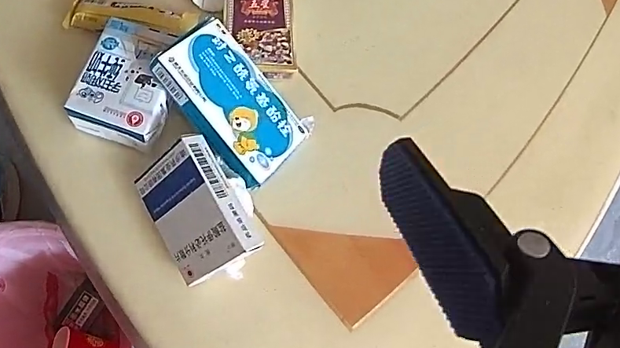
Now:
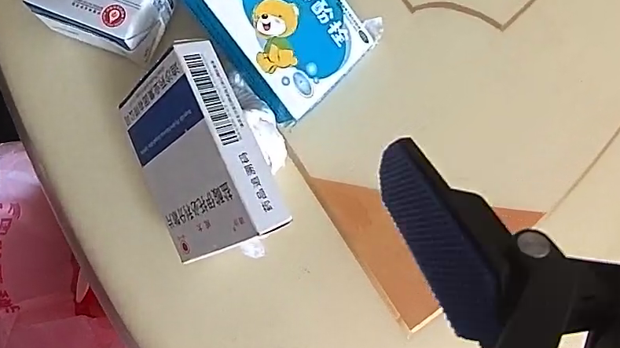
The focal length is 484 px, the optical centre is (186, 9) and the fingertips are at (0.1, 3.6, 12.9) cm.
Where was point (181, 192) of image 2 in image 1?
[187, 234]
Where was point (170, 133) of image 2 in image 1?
[179, 195]
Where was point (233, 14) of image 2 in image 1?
[217, 117]
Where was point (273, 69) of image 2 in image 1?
[244, 152]
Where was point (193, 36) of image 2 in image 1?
[192, 132]
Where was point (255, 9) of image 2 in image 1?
[231, 114]
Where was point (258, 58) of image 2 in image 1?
[234, 145]
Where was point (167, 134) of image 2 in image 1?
[176, 196]
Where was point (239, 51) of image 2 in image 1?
[221, 141]
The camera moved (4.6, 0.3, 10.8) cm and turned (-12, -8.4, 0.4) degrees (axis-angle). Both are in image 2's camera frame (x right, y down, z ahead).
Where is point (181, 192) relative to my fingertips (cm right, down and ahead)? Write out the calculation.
Match in image 1: (187, 234)
Lens distortion: large, but it mostly cancels out here
Corrected for the turn = (187, 234) rotated by (12, 8.4, -0.4) degrees = (257, 121)
Disparity in x = 257 - 181 = 76 px
Pixels from centre = 257 - 186 = 71 px
Depth = (focal length · move right - pixels from centre · move ahead) / disparity = (484 · 4.6 - 71 · 10.8) / 76 = (2226.4 - 766.8) / 76 = 1459.6 / 76 = 19.2 cm
Right of the camera ≈ -0.2 cm
Down from the camera ≈ 7.6 cm
From the fingertips = (right, down, depth) - fingertips = (-0.2, 7.6, 19.2) - (0.1, 3.6, 12.9) = (-0.3, 4.0, 6.3) cm
Between the fingers? no
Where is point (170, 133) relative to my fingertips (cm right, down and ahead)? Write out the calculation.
Match in image 1: (179, 195)
Lens distortion: small
Corrected for the turn = (179, 195) rotated by (12, 8.4, -0.4) degrees = (250, 87)
Disparity in x = 250 - 170 = 80 px
Pixels from centre = 250 - 186 = 64 px
Depth = (focal length · move right - pixels from centre · move ahead) / disparity = (484 · 4.6 - 64 · 10.8) / 80 = (2226.4 - 691.2) / 80 = 1535.2 / 80 = 19.2 cm
Right of the camera = (x - centre x) · depth / focal length = (170 - 186) · 19.2 / 484 = -0.6 cm
Down from the camera = (y - centre y) · depth / focal length = (133 - 9) · 19.2 / 484 = 4.9 cm
From the fingertips = (right, down, depth) - fingertips = (-0.6, 4.9, 19.2) - (0.1, 3.6, 12.9) = (-0.7, 1.3, 6.3) cm
Between the fingers? no
